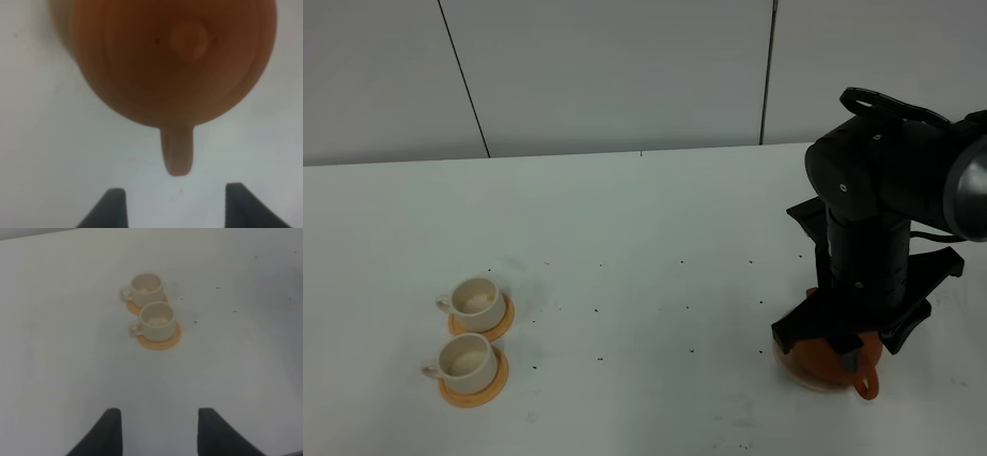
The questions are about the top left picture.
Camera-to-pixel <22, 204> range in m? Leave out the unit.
0.216
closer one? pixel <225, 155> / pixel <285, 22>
pixel <285, 22>
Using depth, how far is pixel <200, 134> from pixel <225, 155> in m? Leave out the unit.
0.026
